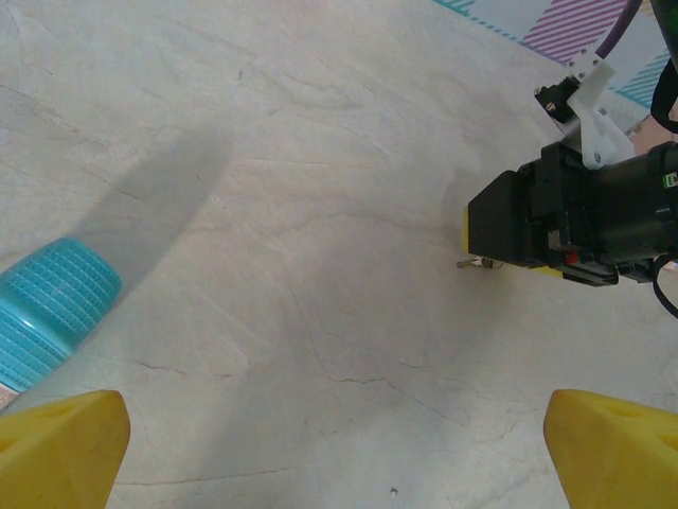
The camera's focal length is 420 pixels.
Which of these is closer to the viewer: the point at <33, 195> or the point at <49, 486>? Answer: In this photo, of the point at <33, 195> and the point at <49, 486>, the one closer to the camera is the point at <49, 486>.
Compute the depth of the point at <382, 392> in camera coordinates. Measure in cm. Answer: The point at <382, 392> has a depth from the camera of 24.9 centimetres.
What distance separates the point at <647, 106> from the camera, in cm? Answer: The scene depth at the point at <647, 106> is 61.6 centimetres.
Estimate how far the point at <308, 428> lies from the point at <33, 195> in the physical scene. Measure in cm. Answer: distance from the point at <33, 195> to the point at <308, 428> is roughly 19.9 centimetres
